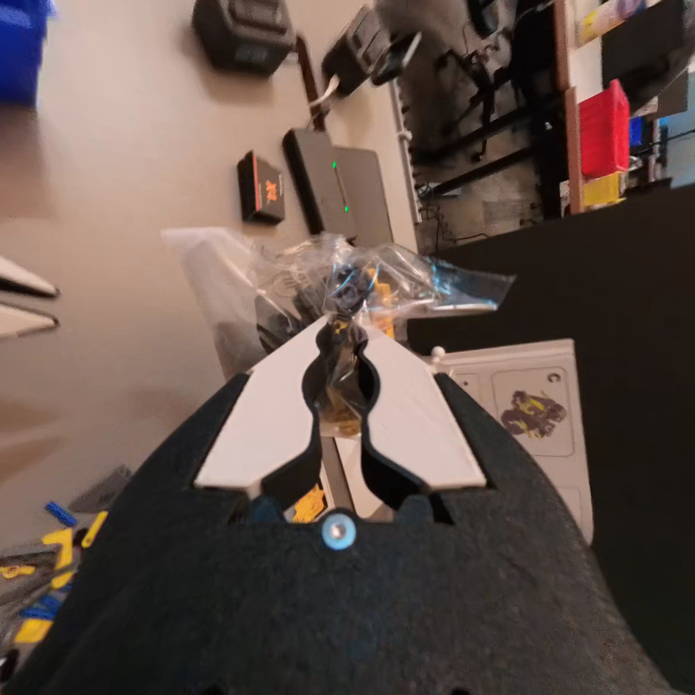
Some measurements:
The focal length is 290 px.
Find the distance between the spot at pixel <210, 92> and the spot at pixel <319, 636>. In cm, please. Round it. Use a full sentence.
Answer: A string stretched from the spot at pixel <210, 92> to the spot at pixel <319, 636> would measure 39 cm.
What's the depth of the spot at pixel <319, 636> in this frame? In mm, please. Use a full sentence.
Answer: The range from the camera to the spot at pixel <319, 636> is 41 mm.
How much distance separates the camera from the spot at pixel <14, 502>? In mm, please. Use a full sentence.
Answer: In camera coordinates, the spot at pixel <14, 502> has a depth of 199 mm.
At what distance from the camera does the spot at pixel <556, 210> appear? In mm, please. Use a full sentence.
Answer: The range from the camera to the spot at pixel <556, 210> is 1270 mm.
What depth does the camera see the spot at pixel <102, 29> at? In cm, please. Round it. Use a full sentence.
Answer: The spot at pixel <102, 29> is at a depth of 23 cm.
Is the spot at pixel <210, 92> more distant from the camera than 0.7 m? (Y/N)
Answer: N.
